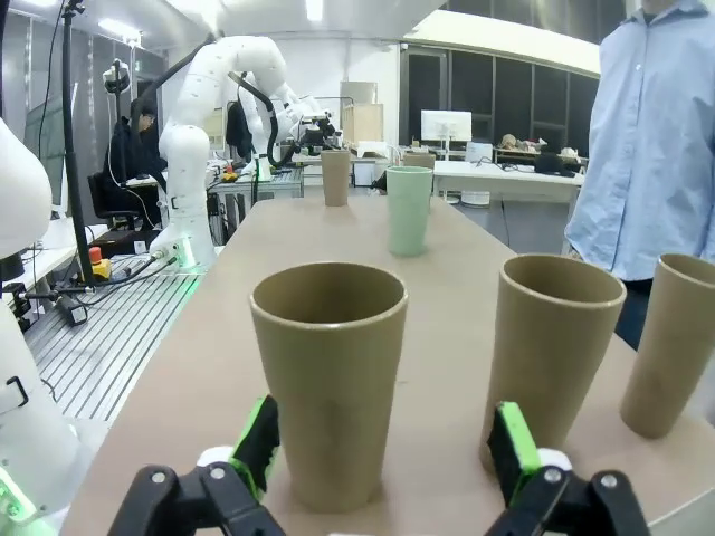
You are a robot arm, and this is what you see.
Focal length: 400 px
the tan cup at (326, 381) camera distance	7.6 in
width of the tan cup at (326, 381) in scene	2.8 in
